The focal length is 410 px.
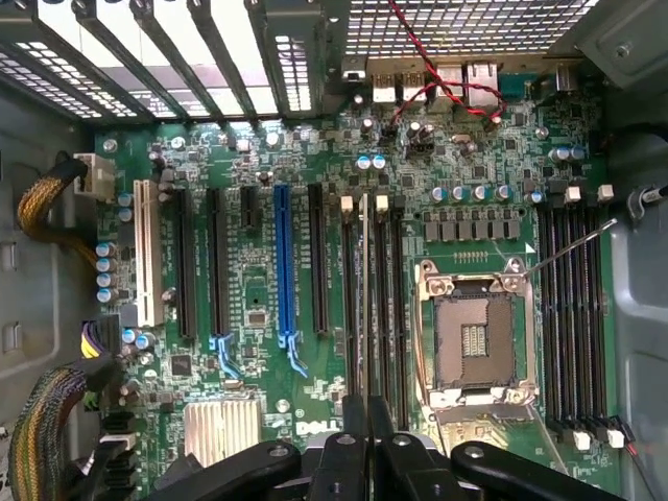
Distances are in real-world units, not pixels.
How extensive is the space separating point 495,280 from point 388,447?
186 millimetres

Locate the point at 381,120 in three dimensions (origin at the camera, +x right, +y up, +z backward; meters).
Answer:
(0.030, 0.085, -0.259)

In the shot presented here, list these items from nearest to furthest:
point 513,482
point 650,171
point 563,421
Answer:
point 513,482, point 650,171, point 563,421

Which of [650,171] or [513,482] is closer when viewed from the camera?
[513,482]

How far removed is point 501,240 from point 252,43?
185 mm

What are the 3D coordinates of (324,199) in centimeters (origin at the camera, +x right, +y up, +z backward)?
(-0.6, 3.5, -25.8)

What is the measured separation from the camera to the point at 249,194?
24.8 cm

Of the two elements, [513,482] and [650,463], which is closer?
[513,482]

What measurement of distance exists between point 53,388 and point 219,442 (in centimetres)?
10.5

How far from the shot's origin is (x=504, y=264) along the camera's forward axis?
260mm

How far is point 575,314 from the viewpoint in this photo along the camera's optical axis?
0.847 ft

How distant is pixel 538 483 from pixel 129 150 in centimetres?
26.6

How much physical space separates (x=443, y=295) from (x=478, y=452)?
169mm

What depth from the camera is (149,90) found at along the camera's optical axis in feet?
0.69

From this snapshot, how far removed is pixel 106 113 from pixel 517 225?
10.01 inches

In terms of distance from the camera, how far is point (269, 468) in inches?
3.38

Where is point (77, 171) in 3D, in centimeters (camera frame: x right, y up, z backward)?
(-12.6, 4.1, -20.1)

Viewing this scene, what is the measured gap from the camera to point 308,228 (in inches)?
10.16

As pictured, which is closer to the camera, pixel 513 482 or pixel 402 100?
pixel 513 482

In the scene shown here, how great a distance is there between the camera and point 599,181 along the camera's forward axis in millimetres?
262

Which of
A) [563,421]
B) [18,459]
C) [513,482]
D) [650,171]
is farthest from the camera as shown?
[563,421]

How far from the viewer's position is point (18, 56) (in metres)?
0.17

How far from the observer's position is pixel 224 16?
0.504 ft
